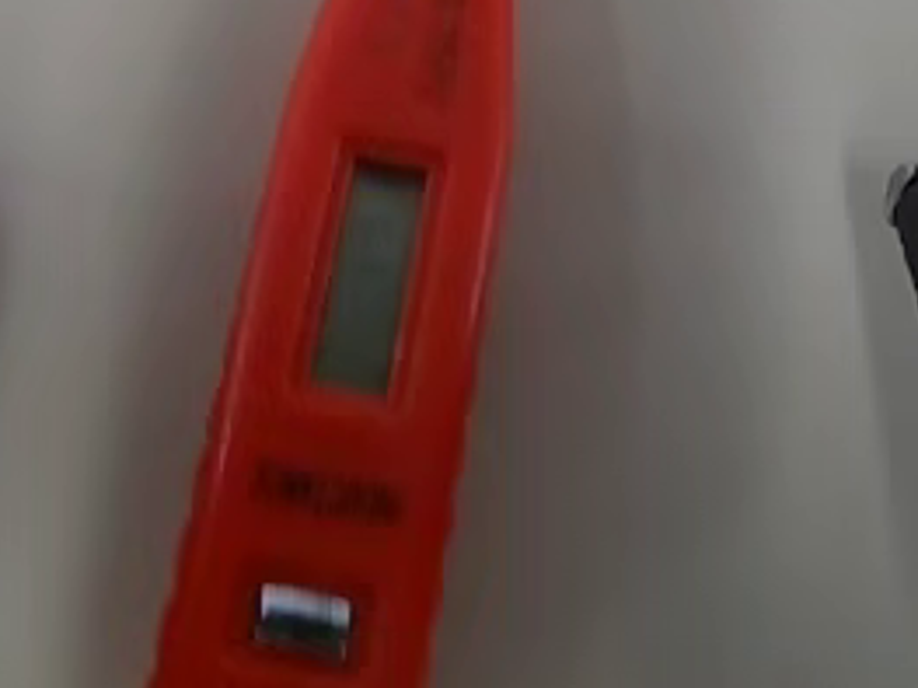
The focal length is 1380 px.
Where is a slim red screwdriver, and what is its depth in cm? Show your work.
Location: (385, 344)
Opposite edges: (258, 216), (489, 255)
Size in pixels = √((489 − 258)² + (255 − 216)²) = 234 px
Physical size ≈ 1.6 cm
Depth = focal length × physical size / size in pixels = 1380 × 1.6 / 234 = 9.4 cm
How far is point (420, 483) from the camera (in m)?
0.089
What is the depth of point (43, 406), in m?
0.100
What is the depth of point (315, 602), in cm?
8.6
